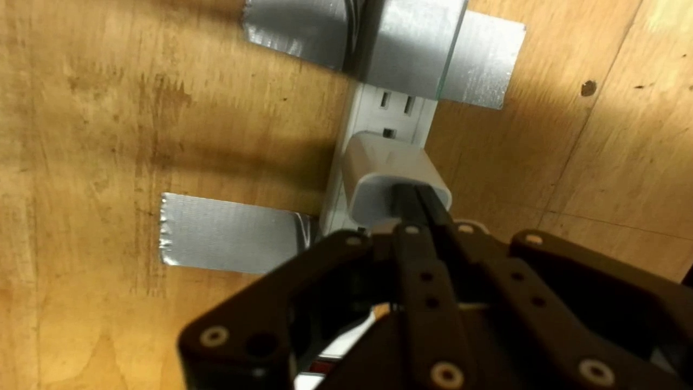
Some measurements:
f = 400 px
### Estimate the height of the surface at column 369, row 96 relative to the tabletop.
It's 30 mm up.

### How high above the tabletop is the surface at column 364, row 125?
It's 30 mm up.

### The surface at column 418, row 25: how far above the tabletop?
Its height is 30 mm.

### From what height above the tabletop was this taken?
It's 233 mm up.

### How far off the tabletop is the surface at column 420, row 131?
Its height is 29 mm.

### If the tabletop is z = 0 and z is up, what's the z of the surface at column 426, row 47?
Its height is 30 mm.

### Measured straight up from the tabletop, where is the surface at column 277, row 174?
It's 0 mm up.

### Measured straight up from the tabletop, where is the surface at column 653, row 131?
It's 0 mm up.

